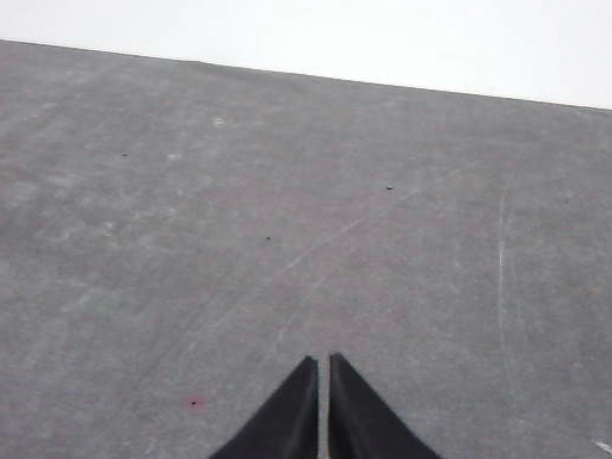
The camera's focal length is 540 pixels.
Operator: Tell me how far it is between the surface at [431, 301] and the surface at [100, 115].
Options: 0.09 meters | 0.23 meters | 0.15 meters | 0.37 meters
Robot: 0.37 meters
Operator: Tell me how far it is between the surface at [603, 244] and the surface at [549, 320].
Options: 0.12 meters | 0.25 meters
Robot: 0.12 meters
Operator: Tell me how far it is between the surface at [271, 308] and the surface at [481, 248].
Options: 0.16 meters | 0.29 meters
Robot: 0.16 meters
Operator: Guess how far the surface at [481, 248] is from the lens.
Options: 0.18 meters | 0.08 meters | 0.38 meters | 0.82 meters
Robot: 0.38 meters
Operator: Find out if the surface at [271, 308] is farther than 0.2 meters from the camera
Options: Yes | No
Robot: Yes
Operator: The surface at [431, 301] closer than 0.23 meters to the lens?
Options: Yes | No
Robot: No
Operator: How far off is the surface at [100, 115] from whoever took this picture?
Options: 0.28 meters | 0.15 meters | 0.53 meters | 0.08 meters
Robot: 0.53 meters
